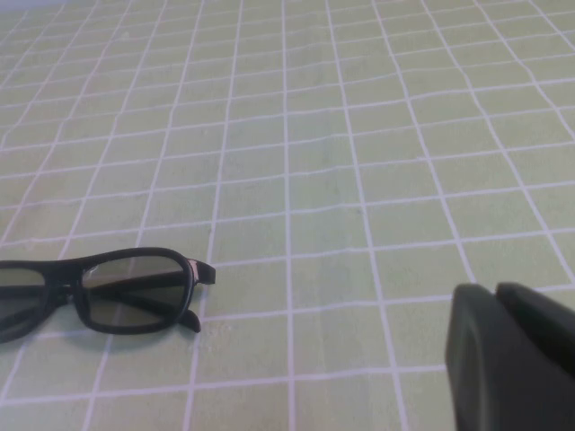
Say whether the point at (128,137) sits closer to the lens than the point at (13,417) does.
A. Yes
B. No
B

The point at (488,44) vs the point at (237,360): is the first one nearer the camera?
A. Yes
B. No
B

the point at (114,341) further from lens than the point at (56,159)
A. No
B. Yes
A

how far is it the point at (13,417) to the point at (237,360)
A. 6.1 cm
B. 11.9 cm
B

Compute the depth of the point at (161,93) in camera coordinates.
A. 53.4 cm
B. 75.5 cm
A

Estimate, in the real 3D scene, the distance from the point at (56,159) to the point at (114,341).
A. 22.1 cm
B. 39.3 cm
A

